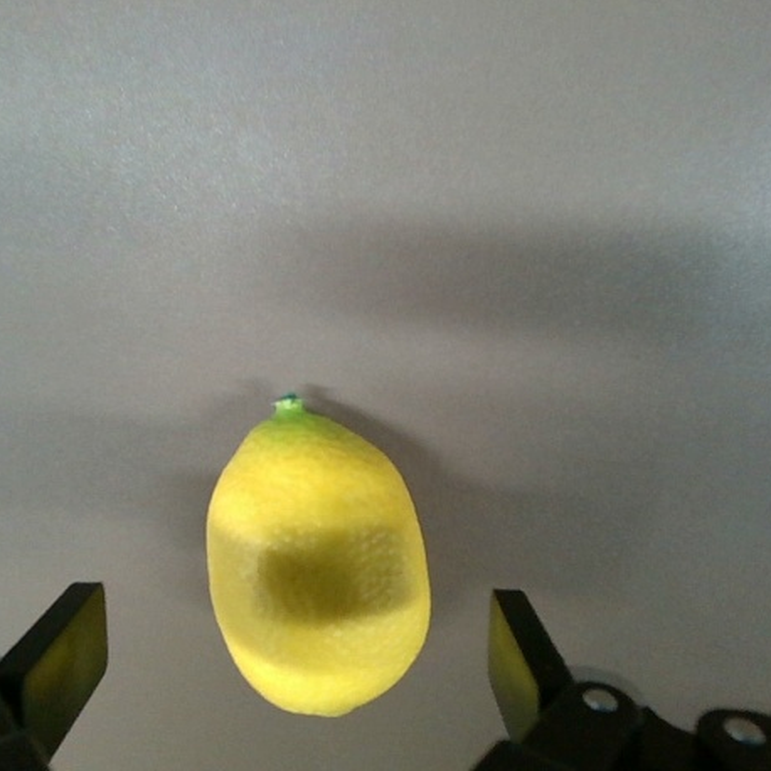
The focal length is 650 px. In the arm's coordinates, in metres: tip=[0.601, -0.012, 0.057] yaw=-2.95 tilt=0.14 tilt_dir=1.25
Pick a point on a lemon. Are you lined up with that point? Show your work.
Lemon: at (319, 573)
Spot straight below the gripper: (299, 620)
Error right in the picture ≈ 0.006 m
Error up in the picture ≈ 0.013 m
Picture right, in the arm's axes = (cos(yaw), sin(yaw)) = (cos(-2.95), sin(-2.95)) = (-0.982, -0.190)
Picture up, in the arm's axes = (-sin(yaw), cos(yaw)) = (0.190, -0.982)
Move = error right · picture right + error up · picture up = 0.006 · (-0.982, -0.190) + 0.013 · (0.190, -0.982) = (-0.003, -0.014) m
New position = tip + move = (0.601, -0.012) + (-0.003, -0.014) = (0.598, -0.026) m
Distance to move = √((-0.003)² + (-0.014)²) = 0.014 m
Lined up (within 0.02 m)? 0.014 < 0.02, so yes
